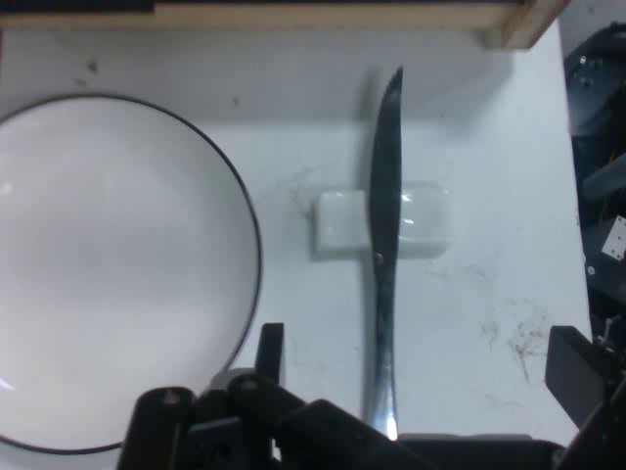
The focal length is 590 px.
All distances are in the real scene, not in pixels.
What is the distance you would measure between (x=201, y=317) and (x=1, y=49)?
187 millimetres

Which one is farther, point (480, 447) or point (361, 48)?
point (361, 48)

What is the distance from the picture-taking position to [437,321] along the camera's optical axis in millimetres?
308

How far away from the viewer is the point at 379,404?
29.9 cm

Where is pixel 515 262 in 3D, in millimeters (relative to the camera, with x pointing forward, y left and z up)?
(313, -106, -15)

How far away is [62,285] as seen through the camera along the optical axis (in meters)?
0.309

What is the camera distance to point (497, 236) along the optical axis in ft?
1.034

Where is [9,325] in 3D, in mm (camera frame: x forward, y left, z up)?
(306, 156, -47)

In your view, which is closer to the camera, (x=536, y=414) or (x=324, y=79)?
(x=536, y=414)

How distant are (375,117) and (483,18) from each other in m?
0.076

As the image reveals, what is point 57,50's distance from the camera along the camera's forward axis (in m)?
0.331

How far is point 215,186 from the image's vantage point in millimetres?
310

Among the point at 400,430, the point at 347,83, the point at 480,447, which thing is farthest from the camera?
the point at 347,83

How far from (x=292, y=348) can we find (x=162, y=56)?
0.577 ft

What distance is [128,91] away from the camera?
0.328 meters

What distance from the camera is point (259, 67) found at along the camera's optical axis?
13.01 inches

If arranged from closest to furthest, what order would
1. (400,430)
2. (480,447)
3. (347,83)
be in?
1. (480,447)
2. (400,430)
3. (347,83)

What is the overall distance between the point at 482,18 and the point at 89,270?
0.247 m

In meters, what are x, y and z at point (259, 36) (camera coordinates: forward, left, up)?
(0.333, 0.030, 0.111)

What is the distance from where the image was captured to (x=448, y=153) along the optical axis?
0.322m

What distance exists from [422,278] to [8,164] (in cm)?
22.4

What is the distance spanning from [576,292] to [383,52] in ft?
0.543

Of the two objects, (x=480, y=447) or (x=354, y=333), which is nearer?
(x=480, y=447)
